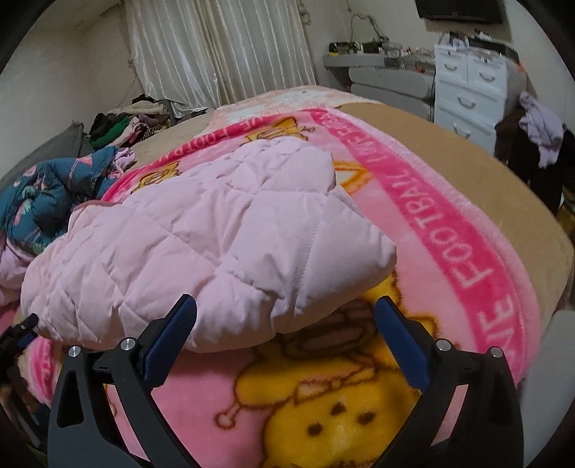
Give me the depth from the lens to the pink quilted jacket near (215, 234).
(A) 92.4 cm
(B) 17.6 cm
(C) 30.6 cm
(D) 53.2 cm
(B) 17.6 cm

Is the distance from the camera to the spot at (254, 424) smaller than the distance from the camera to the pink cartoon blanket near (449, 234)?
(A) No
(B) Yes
(B) Yes

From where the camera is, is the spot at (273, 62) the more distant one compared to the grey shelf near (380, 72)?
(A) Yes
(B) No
(A) Yes

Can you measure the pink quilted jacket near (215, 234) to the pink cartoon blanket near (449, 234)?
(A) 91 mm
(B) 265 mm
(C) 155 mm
(B) 265 mm

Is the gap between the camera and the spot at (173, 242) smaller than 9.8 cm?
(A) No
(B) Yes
(A) No

